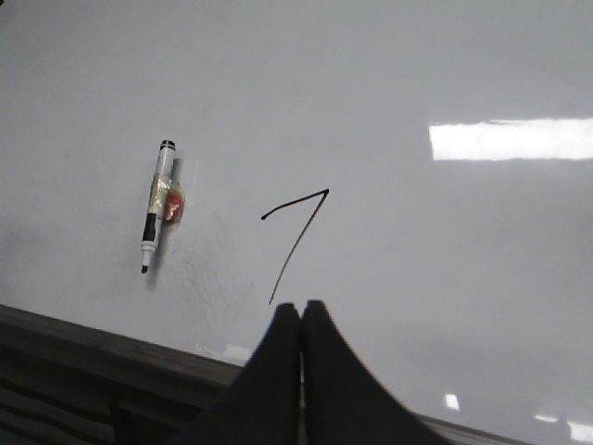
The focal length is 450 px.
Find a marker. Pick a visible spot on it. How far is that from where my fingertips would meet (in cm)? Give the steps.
Where the fingertips would meet: pixel (302, 336), depth ~ 11.7 cm
Marker: pixel (161, 181), depth ~ 44.3 cm
Forward = object depth - fingertip depth = 44.3 - 11.7 = 32.6 cm
Right of the fingertips ~ -13.6 cm
Down from the fingertips ~ -6.3 cm
Distance = sqrt(forward**2 + right**2 + down**2) = sqrt(32.6**2 + (-13.6)**2 + (-6.3)**2) = 35.9 cm
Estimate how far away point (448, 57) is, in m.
0.391
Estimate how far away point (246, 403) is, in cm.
7.1
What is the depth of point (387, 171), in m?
0.378
